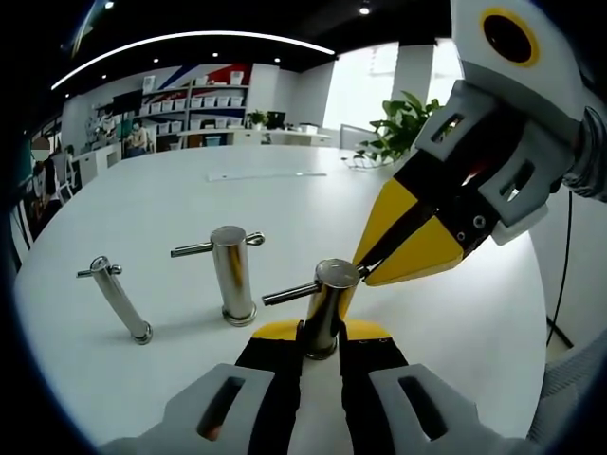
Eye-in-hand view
point (176, 356) observed depth (inches): 3.3
point (211, 272) distance from lens (inches): 6.0
range to point (306, 154) (inches): 31.3
distance from camera to point (392, 243) (inches): 3.7
closest between point (313, 399) and point (324, 104): point (313, 399)
camera depth of point (181, 115) (inches): 134.2
range point (313, 399) to point (392, 243) (inches): 3.7
